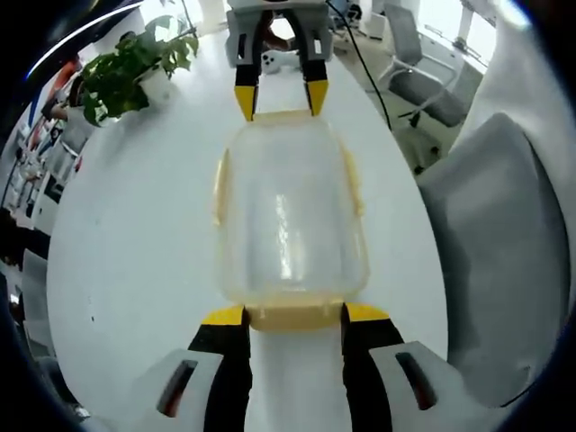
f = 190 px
Is the end latches seen at (292, 316) more in the foreground than the container seen at (290, 220)?
yes

I'd like the distance from the camera to the white counter seen at (136, 234). Use cm.
23cm

Compute the depth of point (436, 334) in camera coordinates. Use cm.
15cm

